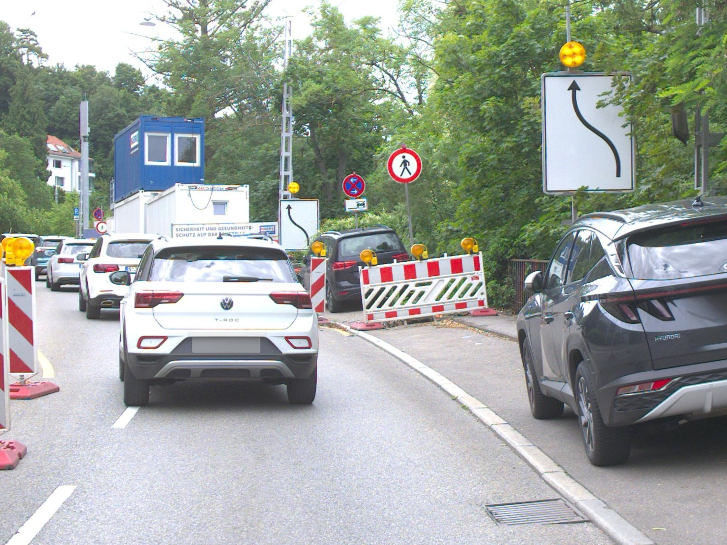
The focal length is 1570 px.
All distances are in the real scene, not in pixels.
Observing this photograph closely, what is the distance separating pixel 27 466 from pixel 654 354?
4211 millimetres

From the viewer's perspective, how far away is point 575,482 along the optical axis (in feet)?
33.1

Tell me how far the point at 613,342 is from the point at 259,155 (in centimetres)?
5036

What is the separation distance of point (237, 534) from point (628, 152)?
1373 cm

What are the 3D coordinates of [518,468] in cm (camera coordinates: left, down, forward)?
(-107, 134, 1078)

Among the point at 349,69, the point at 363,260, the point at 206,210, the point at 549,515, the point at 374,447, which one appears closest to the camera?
the point at 549,515

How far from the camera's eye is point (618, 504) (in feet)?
30.0

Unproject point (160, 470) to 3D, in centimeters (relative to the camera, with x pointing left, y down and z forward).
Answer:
(139, 134, 1068)

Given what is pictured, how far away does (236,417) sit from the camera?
13.7 m

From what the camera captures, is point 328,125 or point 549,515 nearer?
point 549,515

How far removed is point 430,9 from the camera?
121ft

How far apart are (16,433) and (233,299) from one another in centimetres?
312

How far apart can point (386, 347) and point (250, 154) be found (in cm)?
3684

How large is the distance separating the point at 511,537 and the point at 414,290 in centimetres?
2372

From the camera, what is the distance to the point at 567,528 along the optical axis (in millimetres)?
8573

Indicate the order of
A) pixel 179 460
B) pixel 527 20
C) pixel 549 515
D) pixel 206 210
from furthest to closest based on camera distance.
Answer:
pixel 206 210, pixel 527 20, pixel 179 460, pixel 549 515

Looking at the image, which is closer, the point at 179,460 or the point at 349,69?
the point at 179,460

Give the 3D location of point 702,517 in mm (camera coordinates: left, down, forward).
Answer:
(-1848, 1328, 8530)

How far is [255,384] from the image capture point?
13538 mm

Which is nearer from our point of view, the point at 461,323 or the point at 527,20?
the point at 461,323

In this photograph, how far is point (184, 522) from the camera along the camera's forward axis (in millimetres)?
8737

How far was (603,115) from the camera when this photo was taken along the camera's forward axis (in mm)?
20966

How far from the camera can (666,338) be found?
9421 mm
